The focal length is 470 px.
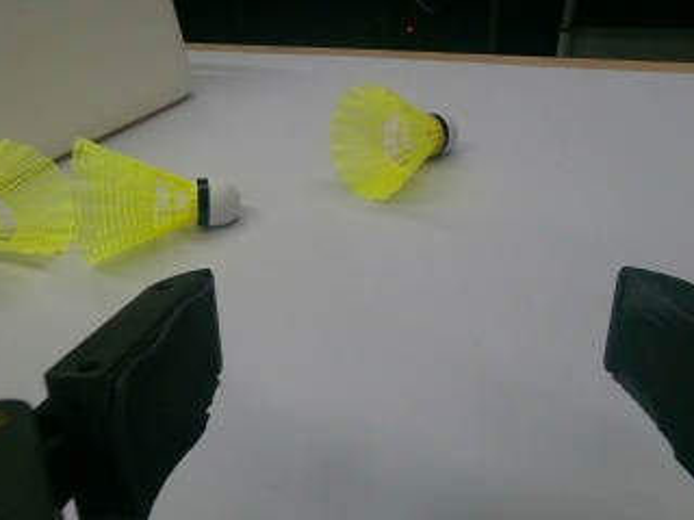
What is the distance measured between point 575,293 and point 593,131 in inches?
6.87

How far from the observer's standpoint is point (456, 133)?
0.31m

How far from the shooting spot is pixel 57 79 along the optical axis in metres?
0.35

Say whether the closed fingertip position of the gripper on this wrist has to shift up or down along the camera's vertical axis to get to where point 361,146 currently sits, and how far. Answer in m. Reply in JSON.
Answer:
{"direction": "up", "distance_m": 0.077}

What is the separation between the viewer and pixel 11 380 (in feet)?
0.66

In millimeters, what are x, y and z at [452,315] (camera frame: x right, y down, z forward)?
(45, 23, 198)

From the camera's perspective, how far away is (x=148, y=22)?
40.2 centimetres

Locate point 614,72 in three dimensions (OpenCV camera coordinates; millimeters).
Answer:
(237, -166, 401)

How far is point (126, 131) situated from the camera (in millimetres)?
416

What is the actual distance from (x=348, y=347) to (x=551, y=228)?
12.5 cm

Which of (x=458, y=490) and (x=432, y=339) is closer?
(x=458, y=490)

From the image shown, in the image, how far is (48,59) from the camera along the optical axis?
1.131 feet

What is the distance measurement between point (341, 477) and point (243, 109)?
14.06 inches

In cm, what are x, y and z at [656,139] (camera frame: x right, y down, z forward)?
(20.4, -8.0, 29.9)

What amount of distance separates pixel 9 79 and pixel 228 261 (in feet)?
0.72

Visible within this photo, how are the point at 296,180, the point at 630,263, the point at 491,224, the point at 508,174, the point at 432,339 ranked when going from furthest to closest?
1. the point at 296,180
2. the point at 508,174
3. the point at 491,224
4. the point at 630,263
5. the point at 432,339

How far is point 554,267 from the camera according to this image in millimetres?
214

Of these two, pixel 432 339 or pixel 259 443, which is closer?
pixel 259 443

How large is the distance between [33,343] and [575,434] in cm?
22.5

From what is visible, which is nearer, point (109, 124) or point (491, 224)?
point (491, 224)

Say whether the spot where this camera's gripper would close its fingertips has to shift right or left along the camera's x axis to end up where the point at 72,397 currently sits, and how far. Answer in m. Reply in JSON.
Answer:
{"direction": "left", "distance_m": 0.049}

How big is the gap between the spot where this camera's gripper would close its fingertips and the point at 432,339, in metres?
0.08

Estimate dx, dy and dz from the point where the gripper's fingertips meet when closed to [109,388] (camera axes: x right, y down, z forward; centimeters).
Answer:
(-4.4, 0.9, -5.2)

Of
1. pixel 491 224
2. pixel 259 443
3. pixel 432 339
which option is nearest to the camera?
pixel 259 443

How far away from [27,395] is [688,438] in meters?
0.22

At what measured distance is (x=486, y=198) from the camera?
267 mm

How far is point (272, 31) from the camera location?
1.76m
